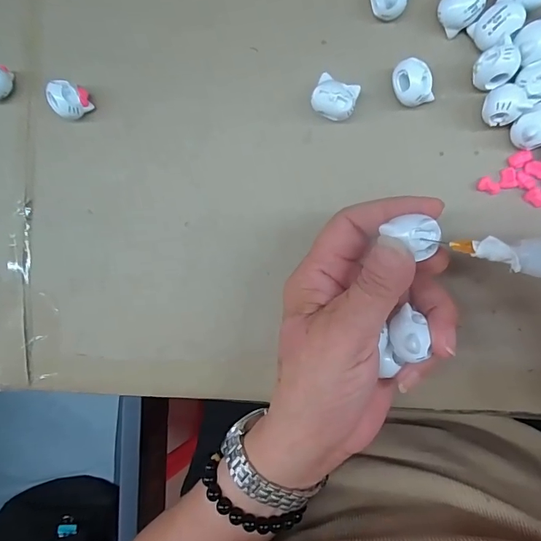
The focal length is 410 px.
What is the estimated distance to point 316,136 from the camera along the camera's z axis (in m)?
0.257

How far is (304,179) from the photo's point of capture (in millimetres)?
256

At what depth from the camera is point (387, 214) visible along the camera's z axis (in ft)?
0.646

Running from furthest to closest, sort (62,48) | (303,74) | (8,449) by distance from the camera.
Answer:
(8,449) → (62,48) → (303,74)

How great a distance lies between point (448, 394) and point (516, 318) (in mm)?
60

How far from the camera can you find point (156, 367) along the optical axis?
10.42 inches

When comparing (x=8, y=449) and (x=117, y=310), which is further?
(x=8, y=449)

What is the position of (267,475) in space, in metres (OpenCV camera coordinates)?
(-0.002, 0.102, 0.202)

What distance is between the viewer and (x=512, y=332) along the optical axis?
0.237 metres

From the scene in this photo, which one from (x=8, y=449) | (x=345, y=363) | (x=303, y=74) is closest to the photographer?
(x=345, y=363)

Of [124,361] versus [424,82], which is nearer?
[424,82]

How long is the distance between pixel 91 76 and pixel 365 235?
22.0cm

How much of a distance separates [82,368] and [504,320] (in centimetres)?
27.2

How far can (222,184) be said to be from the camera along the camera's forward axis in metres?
0.263

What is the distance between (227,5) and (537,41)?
0.186 metres

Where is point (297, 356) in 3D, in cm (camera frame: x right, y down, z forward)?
(1.3, 3.9, 18.7)

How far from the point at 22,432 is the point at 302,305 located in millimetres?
521

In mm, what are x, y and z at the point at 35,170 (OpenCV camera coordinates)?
(-163, -69, 282)

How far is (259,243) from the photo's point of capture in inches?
10.22

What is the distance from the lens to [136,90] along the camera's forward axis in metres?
0.275

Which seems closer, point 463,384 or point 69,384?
point 463,384

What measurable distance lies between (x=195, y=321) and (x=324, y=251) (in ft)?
0.344

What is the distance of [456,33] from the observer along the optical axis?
0.243 m
